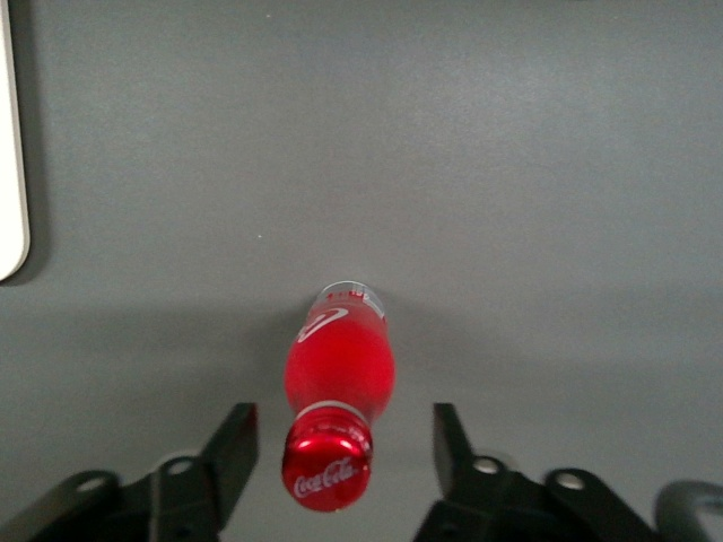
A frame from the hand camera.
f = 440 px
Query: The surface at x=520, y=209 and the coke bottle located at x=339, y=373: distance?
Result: 19.7 cm
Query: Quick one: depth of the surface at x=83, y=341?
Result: 30.2 cm
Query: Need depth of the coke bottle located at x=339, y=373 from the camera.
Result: 16.7 cm
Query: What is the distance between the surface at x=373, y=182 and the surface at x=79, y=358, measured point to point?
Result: 24.0 cm
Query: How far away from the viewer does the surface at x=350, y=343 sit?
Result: 18.3 cm
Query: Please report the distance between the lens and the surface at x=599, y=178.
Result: 30.1 cm
